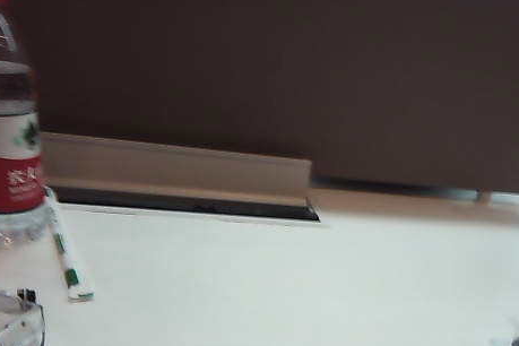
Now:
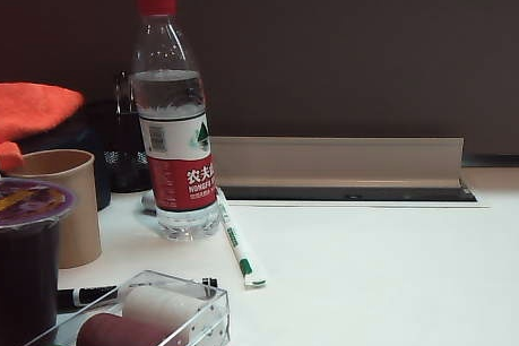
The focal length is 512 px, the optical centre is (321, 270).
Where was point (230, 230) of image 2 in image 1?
[57, 236]
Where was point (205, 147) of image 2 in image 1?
[32, 146]
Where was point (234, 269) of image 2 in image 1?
[58, 280]
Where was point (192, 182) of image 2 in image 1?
[14, 183]
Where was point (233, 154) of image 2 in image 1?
[70, 154]
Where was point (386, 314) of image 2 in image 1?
[220, 330]
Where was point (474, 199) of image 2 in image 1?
[318, 218]
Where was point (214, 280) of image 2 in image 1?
[31, 292]
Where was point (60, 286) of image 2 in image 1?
out of view
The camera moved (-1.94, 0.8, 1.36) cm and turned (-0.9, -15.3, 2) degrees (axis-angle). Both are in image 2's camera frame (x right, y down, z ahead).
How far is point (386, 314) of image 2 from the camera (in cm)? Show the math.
Match in image 1: (220, 330)
Lens distortion: small
Without the rotation = (220, 330) rotated by (0.9, 15.3, -2) degrees = (360, 322)
Shift in x = 360 - 386 = -26 px
Pixels from centre = 360 - 321 = 39 px
Depth = (focal length * move right - pixels from centre * move ahead) / shift = (512 * (-1.94) - 39 * 1.36) / (-26) = (-993.28 - 53.04) / (-26) = -1046.32 / (-26) = 40.2 cm
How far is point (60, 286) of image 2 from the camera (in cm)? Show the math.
Match in image 1: out of view, so can't triangulate
Depth: about 45.0 cm
